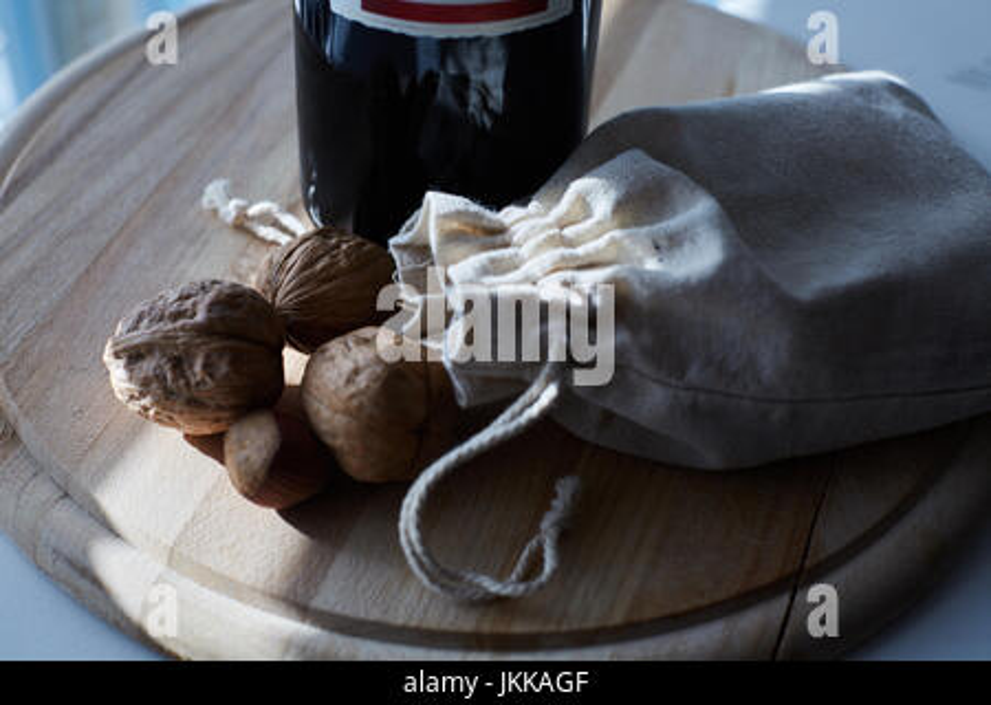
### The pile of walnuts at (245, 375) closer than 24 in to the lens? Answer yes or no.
yes

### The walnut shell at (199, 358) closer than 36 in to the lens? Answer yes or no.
yes

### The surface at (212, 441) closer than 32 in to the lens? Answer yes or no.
yes

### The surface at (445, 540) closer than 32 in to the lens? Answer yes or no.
yes

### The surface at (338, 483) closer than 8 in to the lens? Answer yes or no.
no

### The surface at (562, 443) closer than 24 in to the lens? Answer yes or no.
yes

